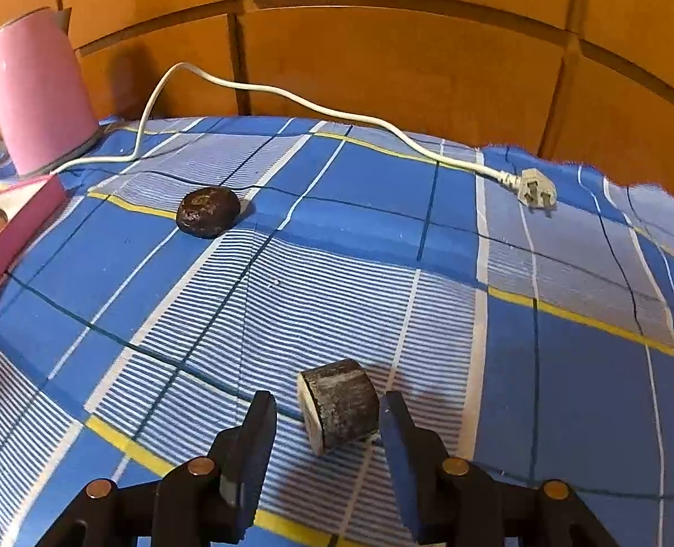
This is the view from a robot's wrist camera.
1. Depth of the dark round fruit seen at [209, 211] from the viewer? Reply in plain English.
The camera depth at the dark round fruit seen at [209, 211] is 0.217 m.
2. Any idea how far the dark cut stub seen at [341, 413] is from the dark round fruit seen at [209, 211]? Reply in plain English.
As the crow flies, the dark cut stub seen at [341, 413] to the dark round fruit seen at [209, 211] is 0.161 m.
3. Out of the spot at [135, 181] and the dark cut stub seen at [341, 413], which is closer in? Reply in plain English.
Of the two, the spot at [135, 181] and the dark cut stub seen at [341, 413], the one nearest the camera is the dark cut stub seen at [341, 413].
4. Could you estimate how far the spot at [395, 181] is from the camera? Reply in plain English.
The spot at [395, 181] sits 0.280 m from the camera.
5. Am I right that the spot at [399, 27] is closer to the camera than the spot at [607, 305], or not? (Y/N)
N.
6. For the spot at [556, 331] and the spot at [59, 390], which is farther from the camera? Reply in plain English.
Checking the spot at [556, 331] against the spot at [59, 390], the farther from the camera turns out to be the spot at [556, 331].
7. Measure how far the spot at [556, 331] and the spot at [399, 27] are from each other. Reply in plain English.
Between the spot at [556, 331] and the spot at [399, 27], the distance is 0.333 m.
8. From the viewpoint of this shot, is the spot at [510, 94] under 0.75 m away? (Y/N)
Y.
